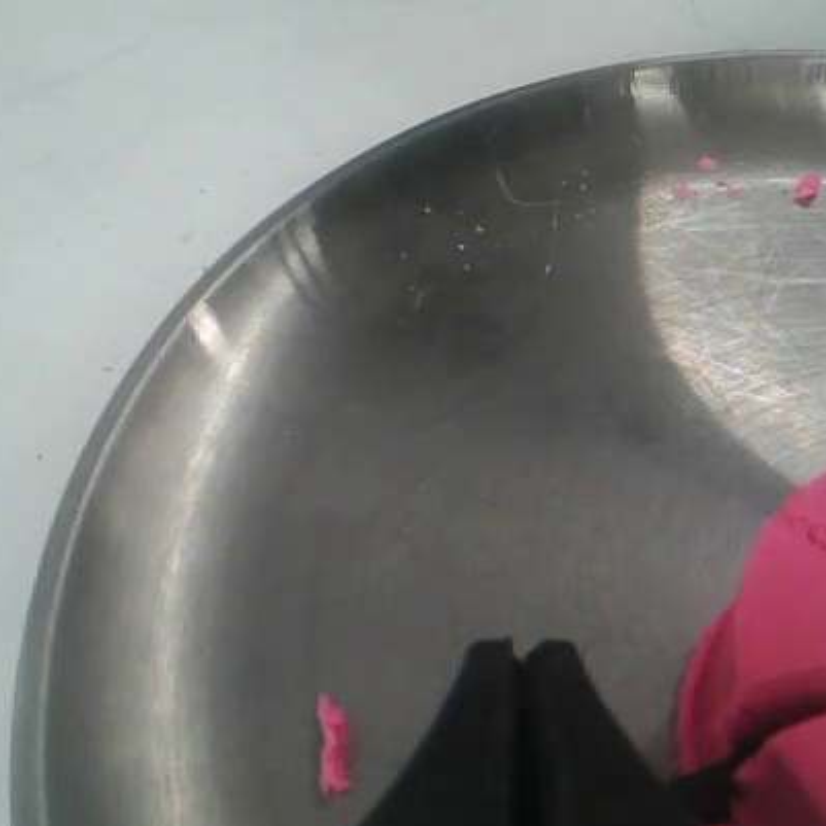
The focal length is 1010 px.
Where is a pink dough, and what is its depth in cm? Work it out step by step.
Location: (336, 732)
Edge pixels: (334, 700), (337, 793)
Apparent span = sqrt((337 - 334)^2 + (793 - 700)^2) = 93 px
True span ≈ 1.3 cm
Depth = focal length * true span / apparent span = 1010 * 1.3 / 93 = 14.1 cm
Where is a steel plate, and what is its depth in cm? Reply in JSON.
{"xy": [501, 390], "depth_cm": 19.0}
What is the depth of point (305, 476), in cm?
17.4
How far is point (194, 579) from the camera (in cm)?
15.9
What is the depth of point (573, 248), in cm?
21.4
